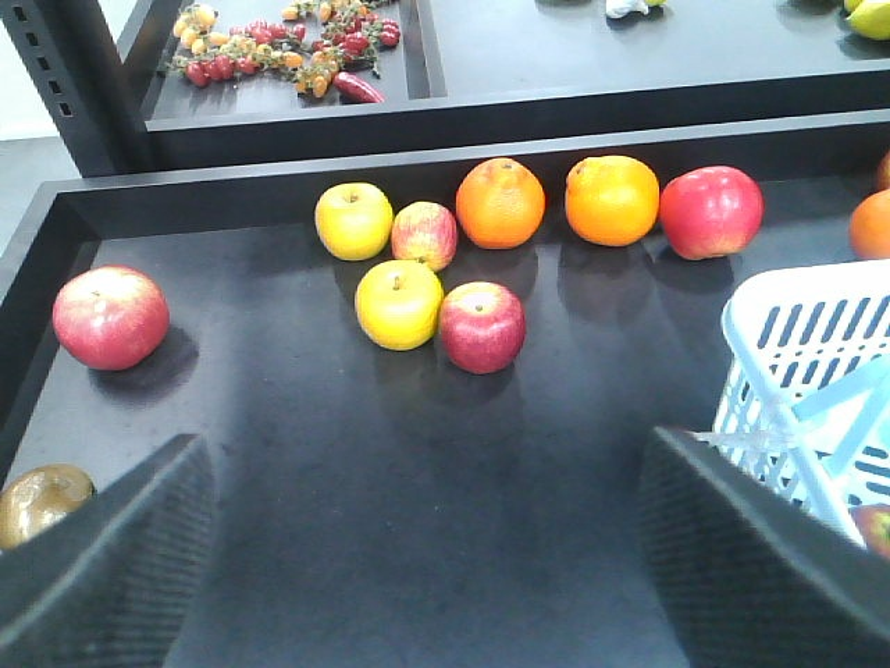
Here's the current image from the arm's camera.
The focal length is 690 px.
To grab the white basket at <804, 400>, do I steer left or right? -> Right!
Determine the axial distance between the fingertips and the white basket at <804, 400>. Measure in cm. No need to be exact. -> Roughly 23 cm.
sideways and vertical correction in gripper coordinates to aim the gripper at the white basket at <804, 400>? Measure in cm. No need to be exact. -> 21 cm right, 12 cm down.
